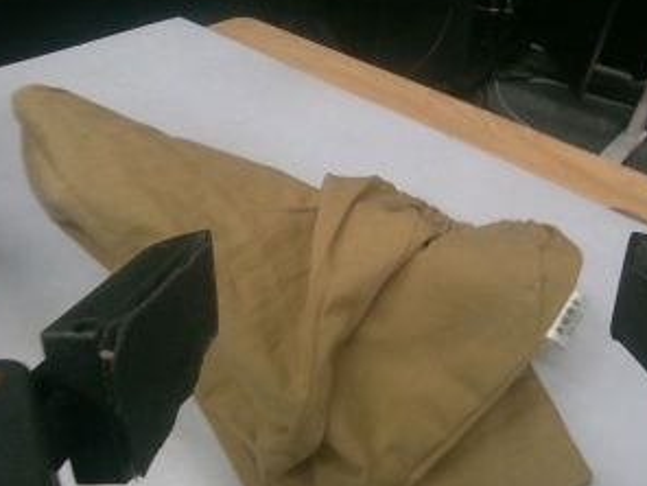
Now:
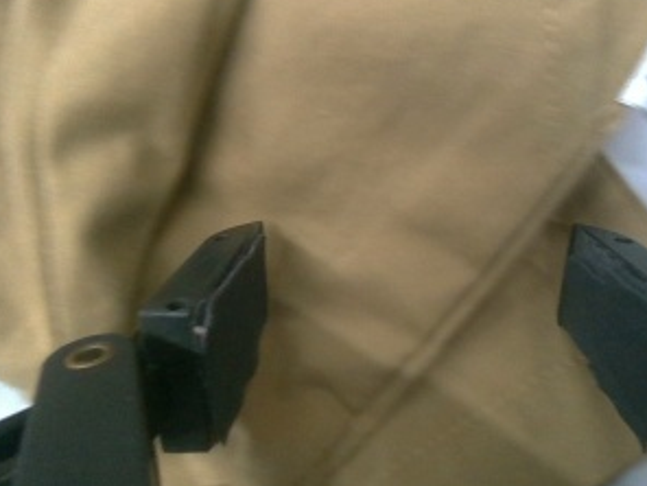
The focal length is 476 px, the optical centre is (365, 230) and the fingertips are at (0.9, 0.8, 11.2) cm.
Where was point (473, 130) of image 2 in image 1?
[486, 336]
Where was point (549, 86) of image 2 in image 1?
[519, 324]
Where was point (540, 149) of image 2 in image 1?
[513, 350]
